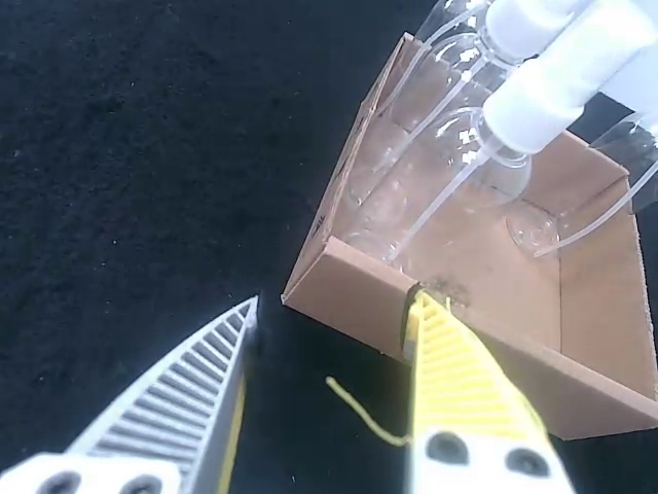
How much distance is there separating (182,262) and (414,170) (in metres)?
0.101

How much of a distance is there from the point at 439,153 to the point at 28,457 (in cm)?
16.5

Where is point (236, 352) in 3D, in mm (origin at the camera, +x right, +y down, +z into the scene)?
(-19, 26, 109)

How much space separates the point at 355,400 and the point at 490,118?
0.121m

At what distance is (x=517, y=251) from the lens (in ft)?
0.912

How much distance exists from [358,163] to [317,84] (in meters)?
0.059

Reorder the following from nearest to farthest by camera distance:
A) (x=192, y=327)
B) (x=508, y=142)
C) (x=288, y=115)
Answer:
(x=508, y=142)
(x=192, y=327)
(x=288, y=115)

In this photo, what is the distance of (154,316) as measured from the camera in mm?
180

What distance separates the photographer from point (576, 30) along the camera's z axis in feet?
0.391

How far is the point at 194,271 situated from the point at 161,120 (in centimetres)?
8.0

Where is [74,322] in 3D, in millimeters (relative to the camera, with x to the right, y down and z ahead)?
(-87, 29, 168)

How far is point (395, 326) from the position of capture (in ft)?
0.615

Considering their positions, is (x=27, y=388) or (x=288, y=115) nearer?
(x=27, y=388)

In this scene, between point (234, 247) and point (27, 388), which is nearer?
point (27, 388)

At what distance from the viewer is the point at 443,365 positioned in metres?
0.101

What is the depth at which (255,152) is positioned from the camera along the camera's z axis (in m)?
0.236

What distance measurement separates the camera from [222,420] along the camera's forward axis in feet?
0.314

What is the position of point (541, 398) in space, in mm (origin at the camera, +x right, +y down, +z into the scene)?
(93, 66, 196)

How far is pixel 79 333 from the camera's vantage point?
167mm

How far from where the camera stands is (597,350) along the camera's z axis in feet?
0.760

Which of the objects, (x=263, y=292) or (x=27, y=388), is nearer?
(x=27, y=388)

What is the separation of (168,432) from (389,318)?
0.112 metres

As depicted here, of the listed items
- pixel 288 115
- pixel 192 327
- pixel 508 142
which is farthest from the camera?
pixel 288 115
